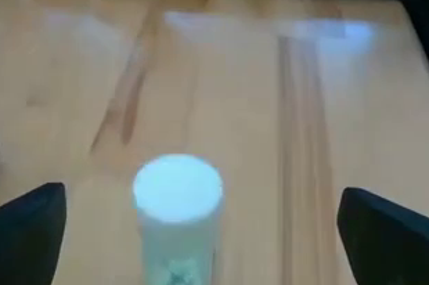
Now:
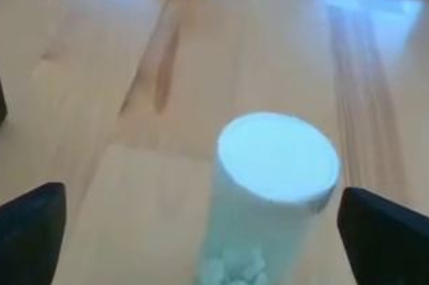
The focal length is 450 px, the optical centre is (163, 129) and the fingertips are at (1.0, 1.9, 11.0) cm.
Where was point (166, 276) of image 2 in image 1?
out of view
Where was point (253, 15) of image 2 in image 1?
[212, 50]
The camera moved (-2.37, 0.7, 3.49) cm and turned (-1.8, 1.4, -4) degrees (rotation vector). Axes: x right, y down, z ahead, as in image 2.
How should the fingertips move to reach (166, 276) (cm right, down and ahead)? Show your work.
Match in image 1: out of view, so can't triangulate
Depth by eye ≈ 14.1 cm
Right of the camera = (x − centre x) × depth / focal length = (166 − 163) × 14.1 / 450 = 0.1 cm
Down from the camera = (y − centre y) × depth / focal length = (276 − 129) × 14.1 / 450 = 4.6 cm
From the fingertips = (right, down, depth) − fingertips = (0.1, 4.6, 14.1) − (1.0, 1.9, 11.0) = (-0.9, 2.7, 3.1) cm
Would the fingertips close on that exact spot? no
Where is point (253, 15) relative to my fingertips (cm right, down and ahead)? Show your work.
Match in image 1: (212, 50)
Lens distortion: small
With the camera's turn undone = (212, 50) rotated by (1.8, -1.4, 4) degrees = (207, 39)
Parallax in x = 207 − 253 = -46 px
Pixels from centre = 207 − 163 = 44 px
Depth = (focal length × move right − pixels from centre × move ahead) / parallax = (450 × (-2.37) − 44 × 3.49) / (-46) = (-1066.5 − 153.56) / (-46) = -1220.06 / (-46) = 26.5 cm
Right of the camera = (x − centre x) × depth / focal length = (253 − 163) × 26.5 / 450 = 5.3 cm
Down from the camera = (y − centre y) × depth / focal length = (15 − 129) × 26.5 / 450 = -6.7 cm
From the fingertips = (right, down, depth) − fingertips = (5.3, -6.7, 26.5) − (1.0, 1.9, 11.0) = (4.3, -8.6, 15.5) cm
Would the fingertips close on that exact spot? no
